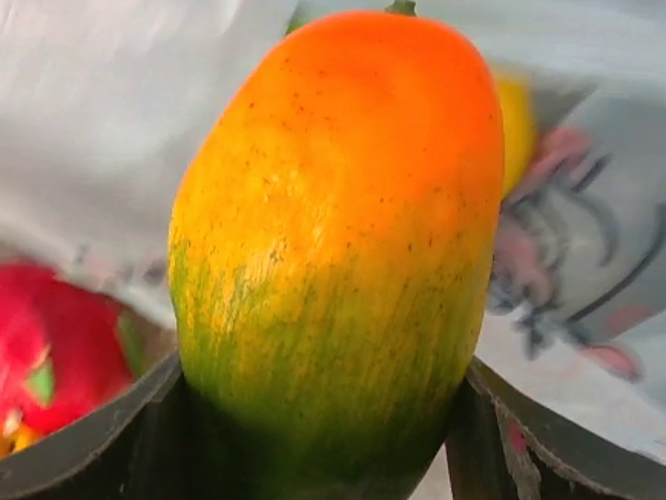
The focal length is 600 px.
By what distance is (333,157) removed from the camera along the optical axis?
0.314 feet

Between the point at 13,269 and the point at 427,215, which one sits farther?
the point at 13,269

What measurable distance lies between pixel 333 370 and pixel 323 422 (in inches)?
0.42

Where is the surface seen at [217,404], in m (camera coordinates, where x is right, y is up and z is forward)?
(-0.021, -0.029, 0.109)

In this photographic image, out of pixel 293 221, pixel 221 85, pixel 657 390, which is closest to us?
pixel 293 221

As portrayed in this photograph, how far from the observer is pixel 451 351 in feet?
0.36

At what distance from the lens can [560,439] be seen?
88 mm

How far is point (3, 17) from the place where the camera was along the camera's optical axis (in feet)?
1.50

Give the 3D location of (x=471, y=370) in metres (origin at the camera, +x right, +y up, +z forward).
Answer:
(0.029, -0.025, 0.122)

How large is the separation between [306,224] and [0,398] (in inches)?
11.67

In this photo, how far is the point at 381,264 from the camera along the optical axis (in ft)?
0.32

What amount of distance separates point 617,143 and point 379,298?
0.24m

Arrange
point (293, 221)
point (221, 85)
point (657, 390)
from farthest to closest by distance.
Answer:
point (221, 85) > point (657, 390) > point (293, 221)

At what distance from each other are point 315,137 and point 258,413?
0.05 metres

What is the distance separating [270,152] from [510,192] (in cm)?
23.9

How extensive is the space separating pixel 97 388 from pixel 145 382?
0.24 meters

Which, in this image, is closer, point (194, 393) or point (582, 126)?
point (194, 393)

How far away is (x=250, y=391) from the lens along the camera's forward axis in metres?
0.10

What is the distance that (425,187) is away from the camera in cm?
9.7

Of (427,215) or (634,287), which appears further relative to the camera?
(634,287)

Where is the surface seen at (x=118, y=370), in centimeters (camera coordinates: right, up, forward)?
(-12.5, -7.0, 34.6)

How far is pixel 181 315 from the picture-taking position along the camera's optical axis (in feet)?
0.37

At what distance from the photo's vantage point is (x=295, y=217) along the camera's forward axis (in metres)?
0.10
